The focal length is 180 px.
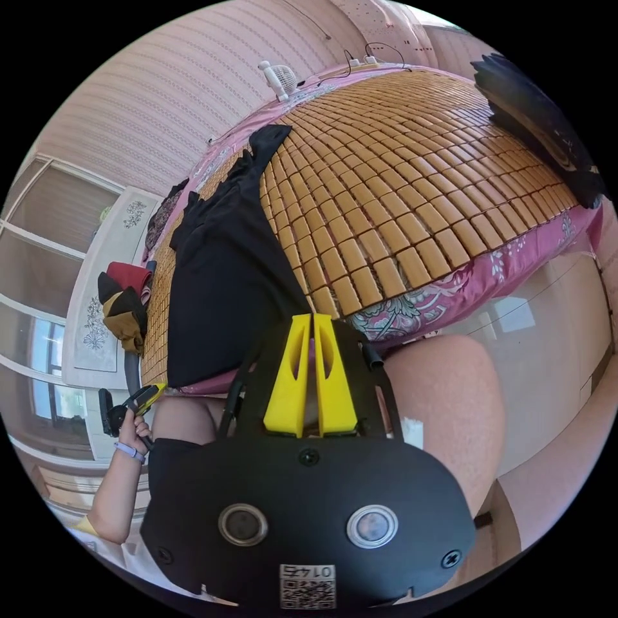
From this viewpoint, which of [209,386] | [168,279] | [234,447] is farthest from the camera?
[168,279]

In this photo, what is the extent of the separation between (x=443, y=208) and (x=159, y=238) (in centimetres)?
177.2

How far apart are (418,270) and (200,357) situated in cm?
46.6

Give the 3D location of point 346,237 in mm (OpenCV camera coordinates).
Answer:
(58, -115, 249)

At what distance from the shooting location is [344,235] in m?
0.25

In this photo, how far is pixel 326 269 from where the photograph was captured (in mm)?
258

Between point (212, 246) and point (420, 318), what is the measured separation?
0.52 meters

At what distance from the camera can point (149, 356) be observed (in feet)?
2.21

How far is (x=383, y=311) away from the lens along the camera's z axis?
0.23 m

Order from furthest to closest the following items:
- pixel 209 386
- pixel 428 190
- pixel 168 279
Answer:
1. pixel 168 279
2. pixel 209 386
3. pixel 428 190

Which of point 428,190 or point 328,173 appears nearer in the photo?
point 428,190

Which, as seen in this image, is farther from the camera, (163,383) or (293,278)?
(163,383)

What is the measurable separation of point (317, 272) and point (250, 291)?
14.0cm

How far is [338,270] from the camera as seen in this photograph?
9.68 inches

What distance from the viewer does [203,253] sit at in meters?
0.47

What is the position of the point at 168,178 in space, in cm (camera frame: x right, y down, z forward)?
(-181.2, -178.2, 152.3)

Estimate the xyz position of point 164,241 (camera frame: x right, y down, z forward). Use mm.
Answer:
(-1000, -517, 967)

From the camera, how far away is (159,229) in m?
1.17

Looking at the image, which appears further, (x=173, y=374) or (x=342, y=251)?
(x=173, y=374)

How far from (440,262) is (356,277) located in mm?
111

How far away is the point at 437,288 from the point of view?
0.20 m

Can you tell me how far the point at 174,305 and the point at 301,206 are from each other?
508 mm

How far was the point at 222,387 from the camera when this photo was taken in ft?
1.39
